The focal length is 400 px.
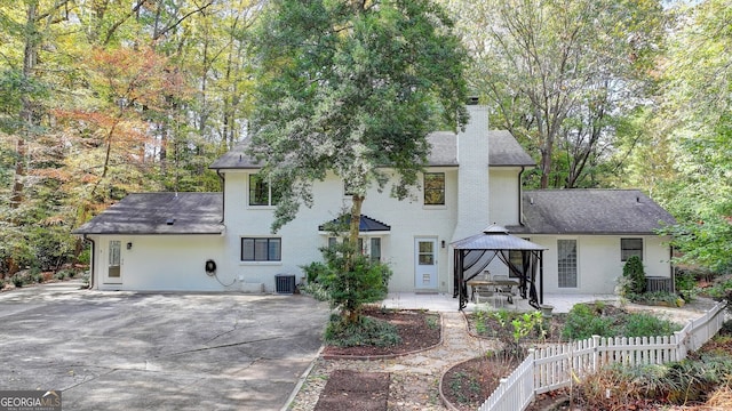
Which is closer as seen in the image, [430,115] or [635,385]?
[635,385]

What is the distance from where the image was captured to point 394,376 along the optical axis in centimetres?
698

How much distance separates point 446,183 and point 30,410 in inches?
535

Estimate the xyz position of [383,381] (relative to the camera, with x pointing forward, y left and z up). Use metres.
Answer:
(6.68, -0.30, -2.95)

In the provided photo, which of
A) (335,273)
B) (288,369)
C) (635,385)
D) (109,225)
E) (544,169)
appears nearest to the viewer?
(635,385)

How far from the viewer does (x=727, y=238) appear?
7879mm

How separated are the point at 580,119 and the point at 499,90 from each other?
5478 millimetres

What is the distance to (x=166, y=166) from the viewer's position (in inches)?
919

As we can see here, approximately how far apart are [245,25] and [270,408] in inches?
1000

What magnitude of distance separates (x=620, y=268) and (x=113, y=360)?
1636 cm

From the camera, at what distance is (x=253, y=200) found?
16.5 meters

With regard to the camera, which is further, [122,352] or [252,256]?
[252,256]

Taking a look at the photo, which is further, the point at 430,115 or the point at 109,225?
the point at 109,225

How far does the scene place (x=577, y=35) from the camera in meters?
18.1

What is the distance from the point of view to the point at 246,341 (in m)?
9.13

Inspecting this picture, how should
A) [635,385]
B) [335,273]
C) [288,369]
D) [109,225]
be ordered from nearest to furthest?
1. [635,385]
2. [288,369]
3. [335,273]
4. [109,225]

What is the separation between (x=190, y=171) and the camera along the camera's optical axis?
81.6 feet

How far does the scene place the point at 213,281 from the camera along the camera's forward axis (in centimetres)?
1630

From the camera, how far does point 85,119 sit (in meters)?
17.5

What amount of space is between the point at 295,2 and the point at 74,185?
1566cm

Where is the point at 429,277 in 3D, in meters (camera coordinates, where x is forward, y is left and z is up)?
(15.82, -2.51, -2.87)

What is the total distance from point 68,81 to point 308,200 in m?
17.1

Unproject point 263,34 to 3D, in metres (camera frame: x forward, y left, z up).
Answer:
(9.41, 2.41, 4.02)
